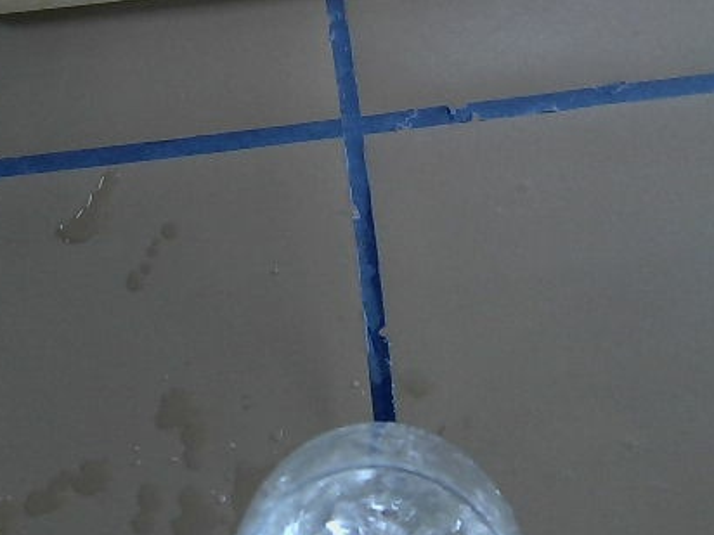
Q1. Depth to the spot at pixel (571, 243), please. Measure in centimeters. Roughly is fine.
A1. about 38 cm

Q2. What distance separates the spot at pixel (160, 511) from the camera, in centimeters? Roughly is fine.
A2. about 37 cm

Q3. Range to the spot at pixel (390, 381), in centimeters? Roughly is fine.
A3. about 37 cm

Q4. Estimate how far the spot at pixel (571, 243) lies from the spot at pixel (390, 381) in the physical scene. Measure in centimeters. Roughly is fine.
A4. about 11 cm

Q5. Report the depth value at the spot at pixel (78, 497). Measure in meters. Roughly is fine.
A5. about 0.37 m

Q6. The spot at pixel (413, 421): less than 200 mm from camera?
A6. nope

